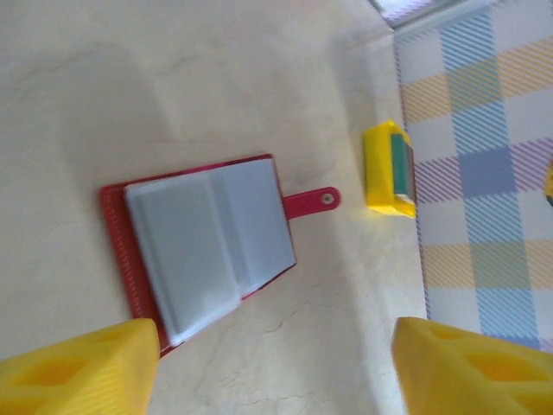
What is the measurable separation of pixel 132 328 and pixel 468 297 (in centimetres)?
73.4

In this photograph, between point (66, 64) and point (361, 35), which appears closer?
point (66, 64)

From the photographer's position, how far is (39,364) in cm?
6.9

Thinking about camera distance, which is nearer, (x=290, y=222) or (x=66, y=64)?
(x=66, y=64)

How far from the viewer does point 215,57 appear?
0.268m

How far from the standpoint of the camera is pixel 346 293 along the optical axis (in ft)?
1.290

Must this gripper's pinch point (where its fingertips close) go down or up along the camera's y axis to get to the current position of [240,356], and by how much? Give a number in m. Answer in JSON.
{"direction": "down", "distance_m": 0.074}

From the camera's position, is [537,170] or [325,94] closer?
[325,94]

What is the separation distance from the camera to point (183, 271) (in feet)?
0.678

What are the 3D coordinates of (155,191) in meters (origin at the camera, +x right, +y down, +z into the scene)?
(-0.068, -0.010, 0.197)

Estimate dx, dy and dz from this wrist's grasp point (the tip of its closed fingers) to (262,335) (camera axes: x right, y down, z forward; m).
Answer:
(-0.008, 0.067, 0.178)

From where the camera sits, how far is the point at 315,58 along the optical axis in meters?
0.404

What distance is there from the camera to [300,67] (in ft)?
1.223

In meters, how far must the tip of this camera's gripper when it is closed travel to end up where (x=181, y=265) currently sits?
0.126

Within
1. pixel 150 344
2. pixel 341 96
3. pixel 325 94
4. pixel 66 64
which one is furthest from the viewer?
pixel 341 96

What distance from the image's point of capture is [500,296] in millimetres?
631

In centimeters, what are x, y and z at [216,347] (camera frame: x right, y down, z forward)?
(-3.8, 9.6, 23.4)

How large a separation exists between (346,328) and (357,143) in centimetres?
24.6

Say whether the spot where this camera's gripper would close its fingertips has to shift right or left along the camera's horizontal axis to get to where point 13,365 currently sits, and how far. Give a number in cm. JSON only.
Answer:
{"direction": "left", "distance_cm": 5.2}

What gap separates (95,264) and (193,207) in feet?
0.216

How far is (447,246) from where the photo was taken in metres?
0.690

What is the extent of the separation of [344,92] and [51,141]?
0.377 m

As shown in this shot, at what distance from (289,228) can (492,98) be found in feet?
1.907

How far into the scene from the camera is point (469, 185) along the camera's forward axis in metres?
0.668

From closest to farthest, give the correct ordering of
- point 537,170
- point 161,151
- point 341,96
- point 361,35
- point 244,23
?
point 161,151
point 244,23
point 341,96
point 361,35
point 537,170

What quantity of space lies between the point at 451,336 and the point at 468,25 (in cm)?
79.8

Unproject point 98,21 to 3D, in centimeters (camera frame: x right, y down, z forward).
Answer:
(-10.0, -10.9, 19.4)
